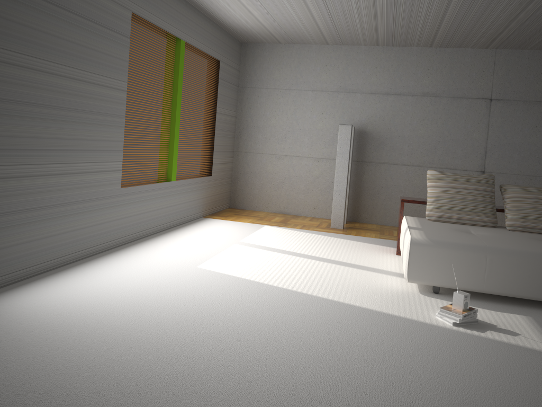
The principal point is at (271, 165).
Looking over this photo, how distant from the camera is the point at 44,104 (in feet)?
12.9

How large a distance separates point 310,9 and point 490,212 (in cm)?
346

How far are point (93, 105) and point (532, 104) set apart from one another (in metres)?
6.79

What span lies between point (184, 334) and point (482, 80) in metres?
6.81

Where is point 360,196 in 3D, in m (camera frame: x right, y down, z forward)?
(1.61, 0.54, 8.39)

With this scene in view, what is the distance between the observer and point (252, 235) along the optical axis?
648 cm

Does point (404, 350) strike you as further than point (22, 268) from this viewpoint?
No

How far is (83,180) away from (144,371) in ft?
8.15

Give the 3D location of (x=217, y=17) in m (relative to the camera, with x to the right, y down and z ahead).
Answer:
(-0.82, -2.27, 7.17)

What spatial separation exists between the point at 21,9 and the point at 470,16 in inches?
206

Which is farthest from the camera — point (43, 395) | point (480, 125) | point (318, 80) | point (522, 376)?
point (318, 80)

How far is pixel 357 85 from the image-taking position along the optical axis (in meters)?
8.36

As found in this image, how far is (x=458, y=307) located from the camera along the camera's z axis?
3.68m

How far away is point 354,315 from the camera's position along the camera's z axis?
3651mm

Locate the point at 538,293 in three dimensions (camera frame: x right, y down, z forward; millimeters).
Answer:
(2351, 1117, 4112)

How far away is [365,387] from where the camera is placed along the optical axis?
2558 millimetres

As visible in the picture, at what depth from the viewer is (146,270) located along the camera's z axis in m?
4.43

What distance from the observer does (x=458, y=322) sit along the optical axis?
357 cm

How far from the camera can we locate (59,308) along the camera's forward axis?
3.33 m

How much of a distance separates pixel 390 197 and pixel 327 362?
18.9 feet

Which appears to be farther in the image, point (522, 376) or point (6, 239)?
point (6, 239)

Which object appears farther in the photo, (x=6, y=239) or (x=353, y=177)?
(x=353, y=177)

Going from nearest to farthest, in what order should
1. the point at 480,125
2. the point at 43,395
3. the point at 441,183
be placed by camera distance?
the point at 43,395
the point at 441,183
the point at 480,125
